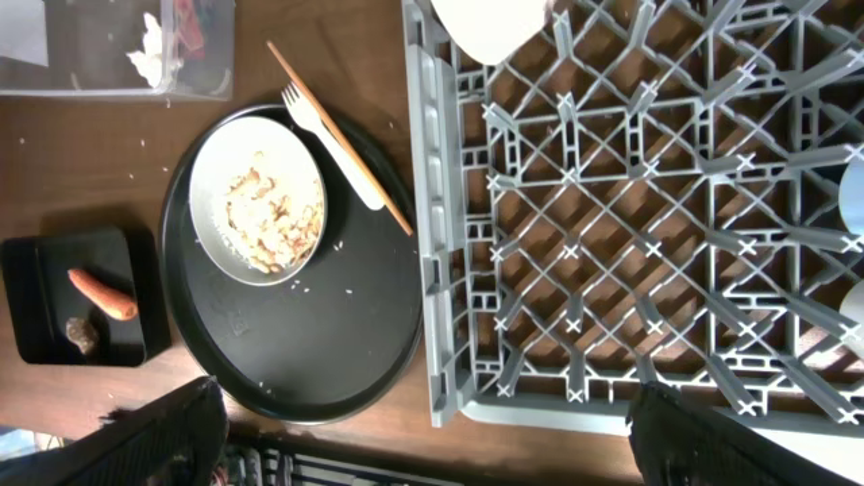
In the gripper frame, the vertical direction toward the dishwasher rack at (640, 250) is down.
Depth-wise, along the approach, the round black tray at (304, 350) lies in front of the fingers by 337 mm.
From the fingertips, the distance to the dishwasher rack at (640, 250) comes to 331 mm.
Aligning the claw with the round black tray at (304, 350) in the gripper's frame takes 146 mm left and 254 mm down.
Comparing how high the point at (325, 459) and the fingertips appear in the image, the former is lower.
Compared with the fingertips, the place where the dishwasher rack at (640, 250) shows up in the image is higher.
